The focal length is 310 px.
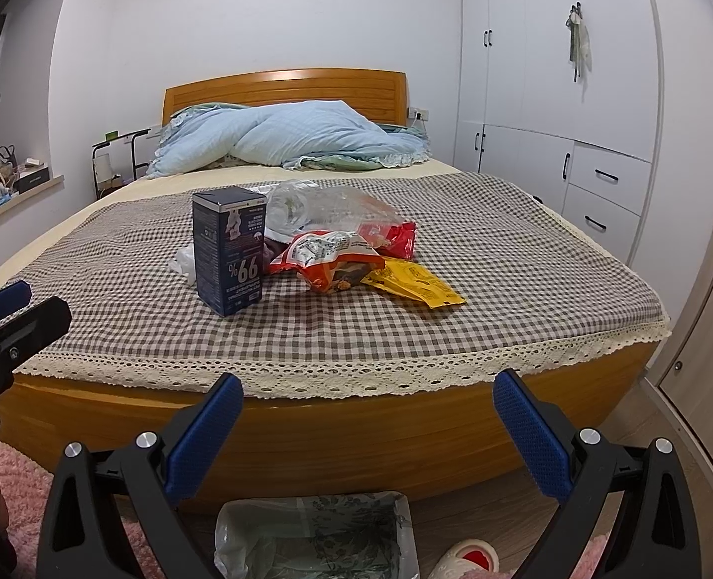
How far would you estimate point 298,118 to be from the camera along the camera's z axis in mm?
1226

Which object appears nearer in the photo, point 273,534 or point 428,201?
point 273,534

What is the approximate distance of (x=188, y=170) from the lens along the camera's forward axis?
137.2 cm

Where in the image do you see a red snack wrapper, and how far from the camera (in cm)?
(333, 257), 33.7 cm

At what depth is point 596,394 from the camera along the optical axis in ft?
1.226

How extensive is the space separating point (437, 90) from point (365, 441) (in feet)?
7.839

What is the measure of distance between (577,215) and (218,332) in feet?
4.482

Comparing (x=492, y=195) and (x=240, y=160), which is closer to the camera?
(x=492, y=195)

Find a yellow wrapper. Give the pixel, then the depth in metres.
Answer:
(413,285), 0.375 metres

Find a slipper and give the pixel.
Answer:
(463, 566)

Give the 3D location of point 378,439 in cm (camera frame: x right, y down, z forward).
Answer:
(2.2, 16.3, 30.5)

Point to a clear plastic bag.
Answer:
(321, 207)

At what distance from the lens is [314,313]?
340mm

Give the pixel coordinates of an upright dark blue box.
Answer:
(229,250)

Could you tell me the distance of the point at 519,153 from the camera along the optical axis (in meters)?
1.386

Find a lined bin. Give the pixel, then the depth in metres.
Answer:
[316,546], 0.414 metres

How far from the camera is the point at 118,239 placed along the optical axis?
0.542m

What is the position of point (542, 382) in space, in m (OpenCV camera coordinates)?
(0.218, 0.110, 0.302)

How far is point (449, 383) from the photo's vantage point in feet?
0.907

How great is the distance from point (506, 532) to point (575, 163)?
1354mm

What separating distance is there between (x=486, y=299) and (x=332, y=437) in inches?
9.96

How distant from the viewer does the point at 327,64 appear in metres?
1.728

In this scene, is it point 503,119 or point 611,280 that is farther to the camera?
point 503,119
